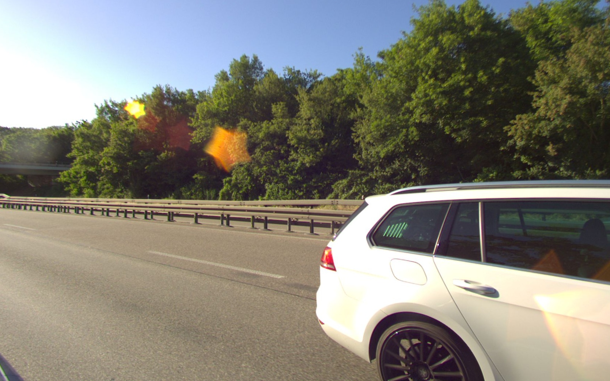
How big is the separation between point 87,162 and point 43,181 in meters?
30.8

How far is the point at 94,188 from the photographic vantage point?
188 ft

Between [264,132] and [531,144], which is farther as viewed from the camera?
[264,132]

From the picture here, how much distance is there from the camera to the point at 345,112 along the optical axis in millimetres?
35000

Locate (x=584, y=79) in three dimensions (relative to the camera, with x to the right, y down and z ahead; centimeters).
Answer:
(1437, -559, 1948)

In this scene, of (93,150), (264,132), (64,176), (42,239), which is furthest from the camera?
(64,176)

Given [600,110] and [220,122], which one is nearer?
[600,110]

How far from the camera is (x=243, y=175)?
3671cm

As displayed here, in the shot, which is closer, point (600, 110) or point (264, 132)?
point (600, 110)

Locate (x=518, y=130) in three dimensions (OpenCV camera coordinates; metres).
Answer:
(11.14, -3.08, 19.66)

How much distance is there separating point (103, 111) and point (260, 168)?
35.7 meters

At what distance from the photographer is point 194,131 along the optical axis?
47.4 metres

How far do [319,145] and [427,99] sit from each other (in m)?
11.5

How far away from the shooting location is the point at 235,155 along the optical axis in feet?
121

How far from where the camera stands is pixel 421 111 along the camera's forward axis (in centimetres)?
2304

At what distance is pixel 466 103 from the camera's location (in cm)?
2187

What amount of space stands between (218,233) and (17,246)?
17.3 ft

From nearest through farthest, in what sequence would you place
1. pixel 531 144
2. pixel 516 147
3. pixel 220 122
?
pixel 531 144
pixel 516 147
pixel 220 122

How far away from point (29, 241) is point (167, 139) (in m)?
41.6

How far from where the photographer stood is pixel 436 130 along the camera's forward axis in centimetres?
2518

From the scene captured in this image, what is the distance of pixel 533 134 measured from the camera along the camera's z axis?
1974cm

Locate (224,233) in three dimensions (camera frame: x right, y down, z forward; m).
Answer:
(-2.49, 1.31, 11.25)

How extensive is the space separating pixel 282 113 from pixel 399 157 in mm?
13499
